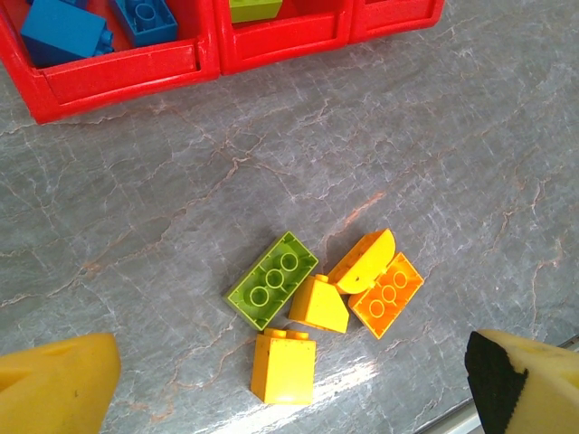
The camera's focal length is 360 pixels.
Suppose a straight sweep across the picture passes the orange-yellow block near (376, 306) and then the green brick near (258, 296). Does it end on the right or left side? Left.
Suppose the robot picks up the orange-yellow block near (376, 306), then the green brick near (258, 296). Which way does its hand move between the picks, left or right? Left.
